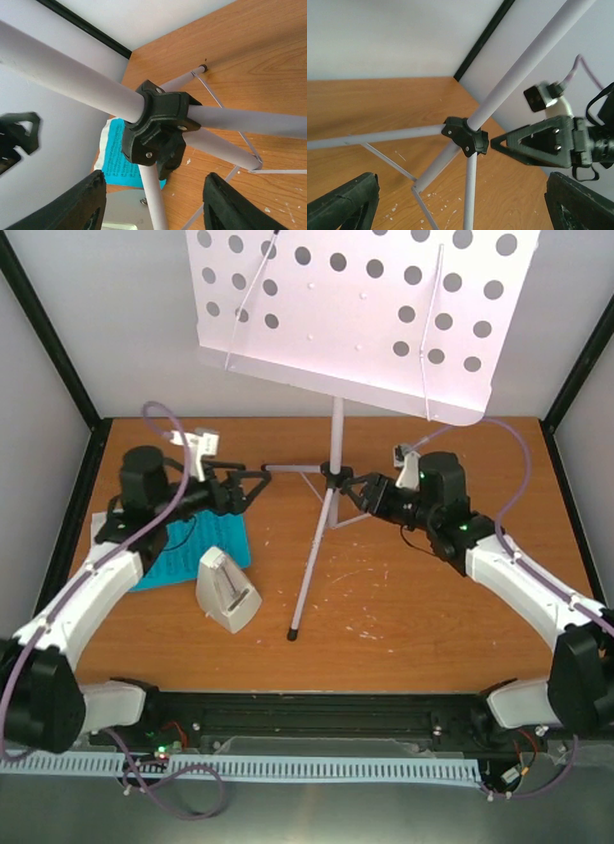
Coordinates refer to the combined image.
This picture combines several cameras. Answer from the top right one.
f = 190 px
Q: Does the ray from the fingers go within 3 centimeters of the hub at (465, 136)?
Options: No | Yes
A: No
Q: Would moving the gripper 20 centimeters in its pointing direction leave it still before the hub at (465, 136)?
Options: No | Yes
A: No
